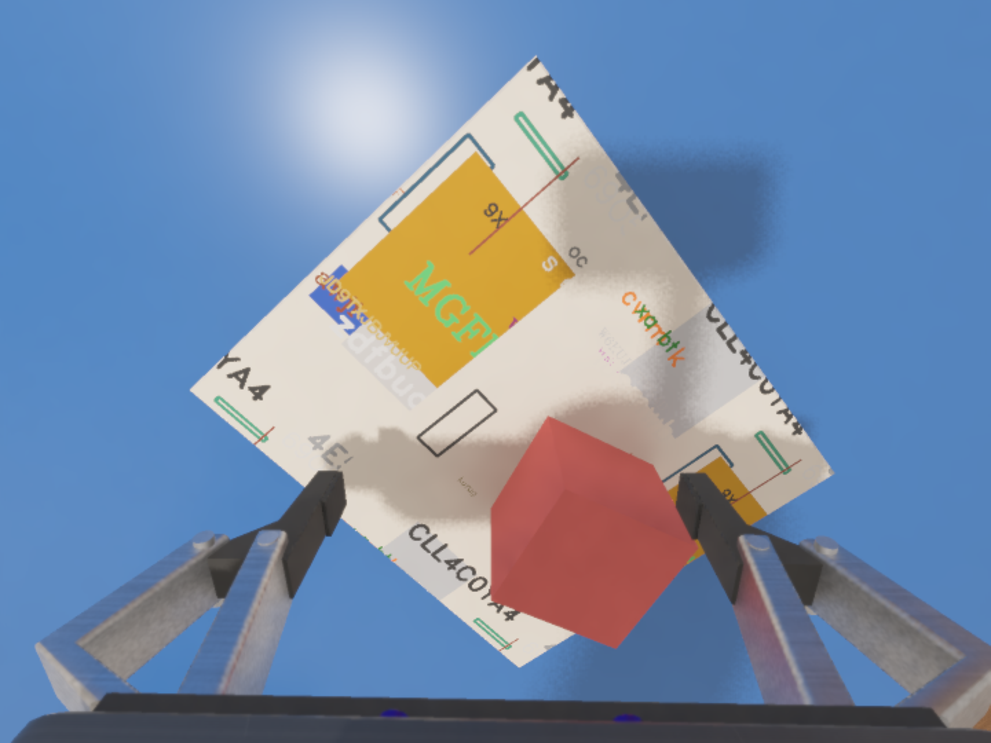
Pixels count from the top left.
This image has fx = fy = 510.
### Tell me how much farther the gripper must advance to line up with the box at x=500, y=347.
41 mm

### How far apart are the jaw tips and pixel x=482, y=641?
167 mm

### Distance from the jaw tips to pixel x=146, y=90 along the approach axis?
69 mm

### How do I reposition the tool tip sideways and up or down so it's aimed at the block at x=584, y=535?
right 22 mm and down 14 mm

